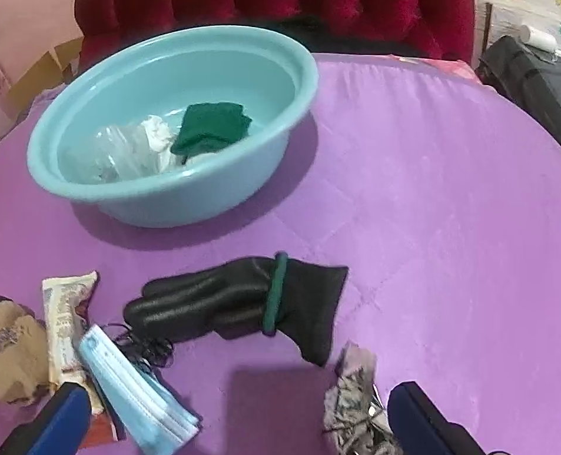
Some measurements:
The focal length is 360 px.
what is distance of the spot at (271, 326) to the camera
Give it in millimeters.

212 mm

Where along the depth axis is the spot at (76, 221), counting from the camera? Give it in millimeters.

330 mm

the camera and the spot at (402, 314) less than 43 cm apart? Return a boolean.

true

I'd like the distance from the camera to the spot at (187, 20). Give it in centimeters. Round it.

94 cm

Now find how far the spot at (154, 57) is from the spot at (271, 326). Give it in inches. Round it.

13 in

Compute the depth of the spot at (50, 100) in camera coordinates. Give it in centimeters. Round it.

49 cm

